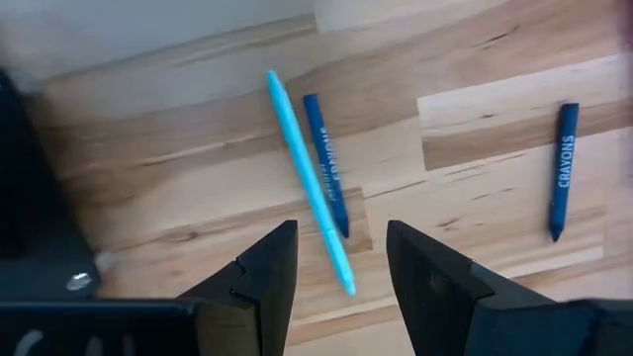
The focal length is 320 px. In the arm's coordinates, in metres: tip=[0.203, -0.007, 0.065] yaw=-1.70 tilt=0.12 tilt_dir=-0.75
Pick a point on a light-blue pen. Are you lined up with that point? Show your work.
Light-blue pen: pixel (308, 178)
Spot straight below the gripper: (326, 178)
Error right in the picture ≈ -0.011 m
Error up in the picture ≈ 0.000 m
Picture right, in the arm's axes = (cos(yaw), sin(yaw)) = (cos(-1.70), sin(-1.70)) = (-0.129, -0.992)
Picture up, in the arm's axes = (-sin(yaw), cos(yaw)) = (0.992, -0.129)
Move = error right × picture right + error up × picture up = -0.011 × (-0.129, -0.992) + 0.000 × (0.992, -0.129) = (0.001, 0.011) m
Goal = tip + move = (0.203, -0.007) + (0.001, 0.011) = (0.204, 0.004) m
Distance to move = √(0.001² + 0.011²) = 0.011 m
Lined up (within 0.02 m)? 0.011 < 0.02, so yes
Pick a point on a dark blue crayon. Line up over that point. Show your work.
Dark blue crayon: pixel (326, 162)
Spot straight below the gripper: (326, 178)
Error right in the picture ≈ 0.000 m
Error up in the picture ≈ 0.009 m
Picture right, in the arm's axes = (cos(yaw), sin(yaw)) = (cos(-1.70), sin(-1.70)) = (-0.129, -0.992)
Picture up, in the arm's axes = (-sin(yaw), cos(yaw)) = (0.992, -0.129)
Move = error right × picture right + error up × picture up = 0.000 × (-0.129, -0.992) + 0.009 × (0.992, -0.129) = (0.009, -0.001) m
Goal = tip + move = (0.203, -0.007) + (0.009, -0.001) = (0.212, -0.008) m
Distance to move = √(0.009² + (-0.001)²) = 0.009 m
Lined up to begin with (within 0.02 m)? 0.009 < 0.02, so yes
